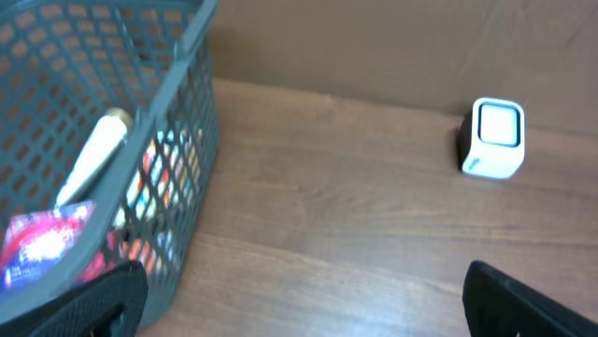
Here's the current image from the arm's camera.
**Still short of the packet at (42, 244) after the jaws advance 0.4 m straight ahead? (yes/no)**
No

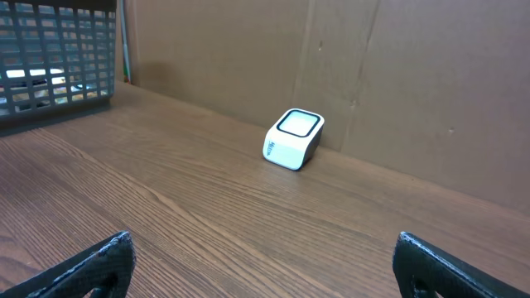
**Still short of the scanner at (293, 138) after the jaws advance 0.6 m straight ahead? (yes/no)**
No

